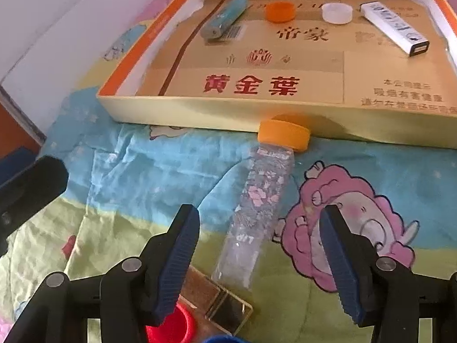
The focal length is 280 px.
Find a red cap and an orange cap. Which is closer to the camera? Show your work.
Red cap: at (173, 336), depth ≈ 11.2 cm
Orange cap: at (275, 132), depth ≈ 15.7 cm
Comparison: 11.2 < 15.7
Closer: red cap
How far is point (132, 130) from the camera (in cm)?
20.5
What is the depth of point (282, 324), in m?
0.114
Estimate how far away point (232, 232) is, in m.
0.131
